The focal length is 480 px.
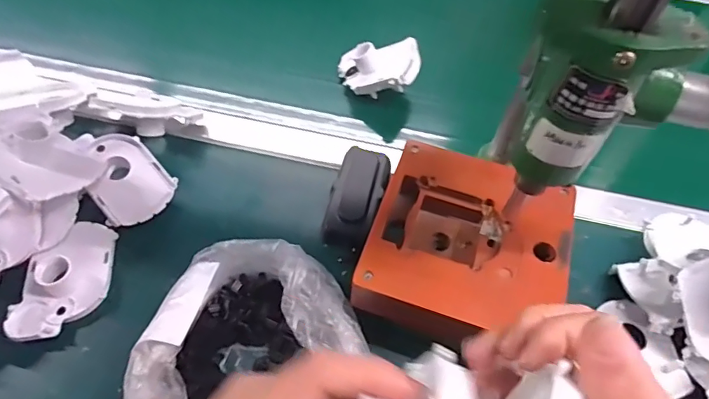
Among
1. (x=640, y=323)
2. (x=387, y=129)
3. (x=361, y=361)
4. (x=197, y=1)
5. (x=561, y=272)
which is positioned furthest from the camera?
(x=197, y=1)

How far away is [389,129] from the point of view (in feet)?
1.931

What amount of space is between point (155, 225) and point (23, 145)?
0.121 meters

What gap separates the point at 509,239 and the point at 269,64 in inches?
53.66

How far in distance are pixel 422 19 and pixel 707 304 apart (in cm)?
138.0

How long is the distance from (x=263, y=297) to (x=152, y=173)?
159mm

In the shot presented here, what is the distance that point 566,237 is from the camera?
1.227 feet

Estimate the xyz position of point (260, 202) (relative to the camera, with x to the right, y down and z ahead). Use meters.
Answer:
(-0.092, 0.003, 0.467)

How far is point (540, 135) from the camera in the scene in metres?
0.257

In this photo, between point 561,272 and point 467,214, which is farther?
point 467,214

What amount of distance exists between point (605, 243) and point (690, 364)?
0.393 ft

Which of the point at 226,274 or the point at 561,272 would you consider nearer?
the point at 561,272

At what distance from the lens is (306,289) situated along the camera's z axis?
1.214 feet

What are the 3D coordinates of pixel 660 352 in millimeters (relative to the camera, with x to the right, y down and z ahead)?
(247, 123, 387)

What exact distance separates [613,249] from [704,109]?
0.233m

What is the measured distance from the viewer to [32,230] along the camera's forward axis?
400 millimetres

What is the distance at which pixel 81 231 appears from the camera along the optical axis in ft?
1.366

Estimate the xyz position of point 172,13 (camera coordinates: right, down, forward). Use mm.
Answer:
(-539, -553, 1423)

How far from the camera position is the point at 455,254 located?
15.80 inches

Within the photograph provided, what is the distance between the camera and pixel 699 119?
10.11 inches

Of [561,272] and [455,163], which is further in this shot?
[455,163]

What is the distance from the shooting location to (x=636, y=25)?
206mm

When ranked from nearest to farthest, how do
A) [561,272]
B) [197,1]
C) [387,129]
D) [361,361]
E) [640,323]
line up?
[361,361]
[561,272]
[640,323]
[387,129]
[197,1]
